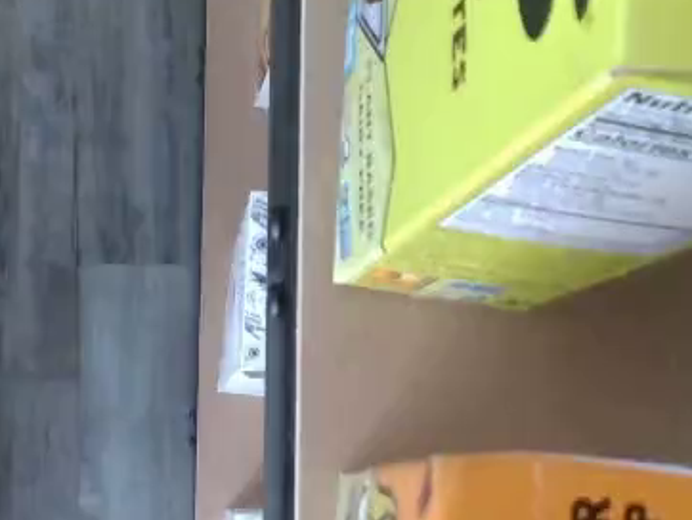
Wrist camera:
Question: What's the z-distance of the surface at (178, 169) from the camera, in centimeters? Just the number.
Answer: 101.5

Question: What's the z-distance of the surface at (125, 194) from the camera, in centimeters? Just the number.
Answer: 100.3

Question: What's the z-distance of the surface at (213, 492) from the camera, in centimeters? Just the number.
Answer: 89.4

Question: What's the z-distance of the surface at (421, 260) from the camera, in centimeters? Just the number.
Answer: 23.7

